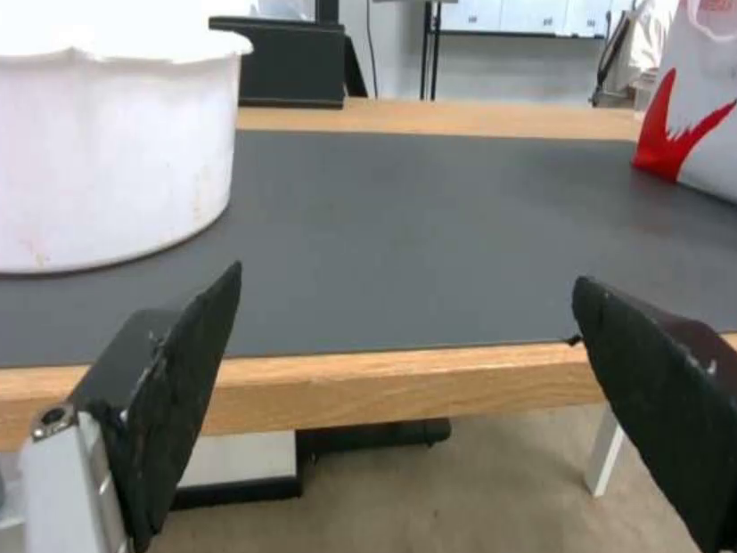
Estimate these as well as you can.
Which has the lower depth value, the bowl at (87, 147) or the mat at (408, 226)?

Of the bowl at (87, 147) and the mat at (408, 226), the lower depth value goes to the bowl.

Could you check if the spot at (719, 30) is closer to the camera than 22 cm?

No.

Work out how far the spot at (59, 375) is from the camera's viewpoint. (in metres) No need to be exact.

The camera is separated from the spot at (59, 375) by 0.20 m.

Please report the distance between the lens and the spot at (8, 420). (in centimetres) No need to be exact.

In camera coordinates, the spot at (8, 420) has a depth of 19 cm.

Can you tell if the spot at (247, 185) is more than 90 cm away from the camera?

No.

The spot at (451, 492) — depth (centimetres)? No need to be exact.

Looking through the camera, the spot at (451, 492) is about 117 cm away.

